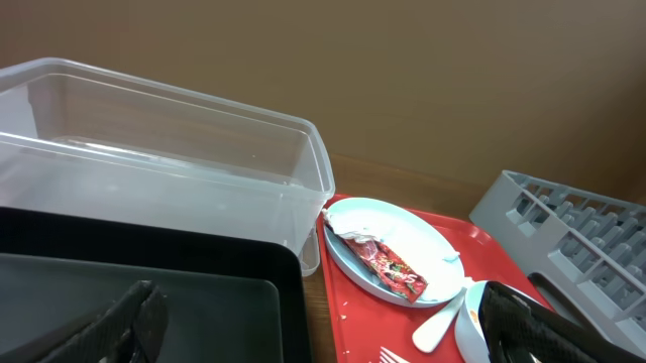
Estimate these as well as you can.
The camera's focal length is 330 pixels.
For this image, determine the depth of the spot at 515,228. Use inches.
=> About 19.6 inches from the camera.
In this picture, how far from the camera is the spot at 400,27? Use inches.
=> Roughly 21.8 inches from the viewpoint.
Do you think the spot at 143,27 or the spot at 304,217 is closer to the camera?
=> That's the spot at 304,217.
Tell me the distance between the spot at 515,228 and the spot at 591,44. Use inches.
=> Somewhere around 16.5 inches.
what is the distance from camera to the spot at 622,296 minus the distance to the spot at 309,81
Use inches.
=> -8.5 inches, approximately.
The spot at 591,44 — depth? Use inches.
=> I'd estimate 24.5 inches.
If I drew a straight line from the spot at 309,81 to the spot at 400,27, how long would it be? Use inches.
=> About 7.0 inches.
